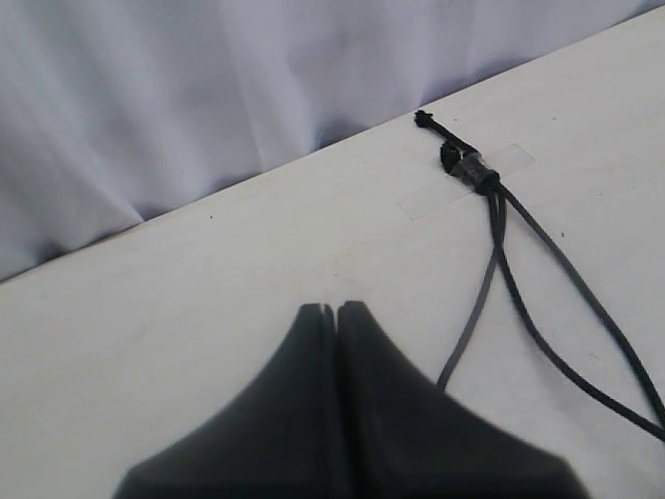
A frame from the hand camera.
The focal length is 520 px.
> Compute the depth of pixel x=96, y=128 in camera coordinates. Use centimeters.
Around 43.1 centimeters.
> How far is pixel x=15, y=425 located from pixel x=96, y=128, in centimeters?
Around 24.3 centimeters.
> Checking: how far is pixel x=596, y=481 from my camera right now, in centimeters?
Around 34.3 centimeters.
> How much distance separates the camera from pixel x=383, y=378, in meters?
Around 0.083 meters.
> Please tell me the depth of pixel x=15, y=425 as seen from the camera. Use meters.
Around 0.413 meters.
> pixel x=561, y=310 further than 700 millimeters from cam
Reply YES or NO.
NO.
